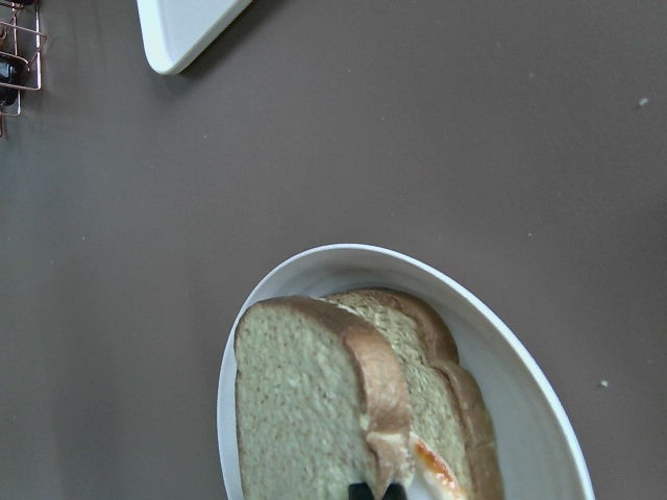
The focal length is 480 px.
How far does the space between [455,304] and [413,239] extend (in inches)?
1.79

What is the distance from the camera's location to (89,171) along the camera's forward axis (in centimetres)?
46.4

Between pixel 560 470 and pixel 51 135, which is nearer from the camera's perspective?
pixel 560 470

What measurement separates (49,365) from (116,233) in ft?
0.805

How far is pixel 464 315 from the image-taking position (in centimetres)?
18.3

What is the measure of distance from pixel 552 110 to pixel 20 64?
64.1 centimetres

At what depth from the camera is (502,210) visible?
19.0 cm

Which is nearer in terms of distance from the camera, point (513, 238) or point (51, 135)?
point (513, 238)

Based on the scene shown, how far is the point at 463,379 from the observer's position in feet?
0.613

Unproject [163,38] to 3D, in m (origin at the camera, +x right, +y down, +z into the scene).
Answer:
(-0.126, -0.155, 0.354)

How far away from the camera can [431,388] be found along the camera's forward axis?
188 millimetres

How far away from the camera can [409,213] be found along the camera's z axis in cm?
22.0

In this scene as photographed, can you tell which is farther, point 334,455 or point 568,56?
point 568,56

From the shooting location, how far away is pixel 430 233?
0.696 ft

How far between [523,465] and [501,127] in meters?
0.129

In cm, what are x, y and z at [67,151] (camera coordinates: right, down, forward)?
(-27.8, -10.1, 50.1)

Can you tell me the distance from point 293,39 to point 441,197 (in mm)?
130

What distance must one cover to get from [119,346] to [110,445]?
10.1cm

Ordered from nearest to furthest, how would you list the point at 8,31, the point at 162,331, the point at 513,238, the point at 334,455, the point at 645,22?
the point at 334,455, the point at 645,22, the point at 513,238, the point at 162,331, the point at 8,31

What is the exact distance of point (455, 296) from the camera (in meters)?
0.177

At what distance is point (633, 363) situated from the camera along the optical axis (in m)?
0.161

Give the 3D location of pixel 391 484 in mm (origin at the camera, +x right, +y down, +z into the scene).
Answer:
(14, 57, 117)

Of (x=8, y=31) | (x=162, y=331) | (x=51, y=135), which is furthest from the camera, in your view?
(x=8, y=31)
